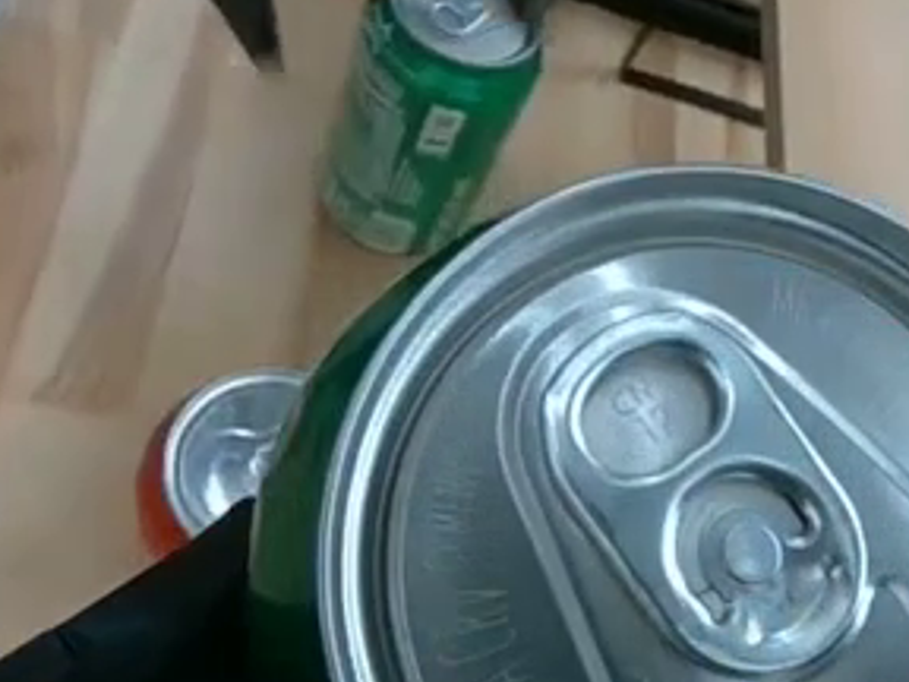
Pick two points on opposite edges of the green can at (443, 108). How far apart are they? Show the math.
Real size ≈ 5.6 cm
Endpoints: (355, 64), (502, 137)
Size in pixels = √((502 - 355)² + (137 - 64)²) = 164 px
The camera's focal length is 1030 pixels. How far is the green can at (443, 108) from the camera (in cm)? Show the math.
Distance from the camera = focal length · real size / size in pixels = 1030 · 5.6 / 164 = 35.2 cm
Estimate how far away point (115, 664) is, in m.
0.069
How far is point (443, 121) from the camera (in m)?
0.353
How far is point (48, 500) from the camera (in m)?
0.350
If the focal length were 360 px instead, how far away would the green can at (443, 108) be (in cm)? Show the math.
Distance from the camera = focal length · real size / size in pixels = 360 · 5.6 / 164 = 12.3 cm
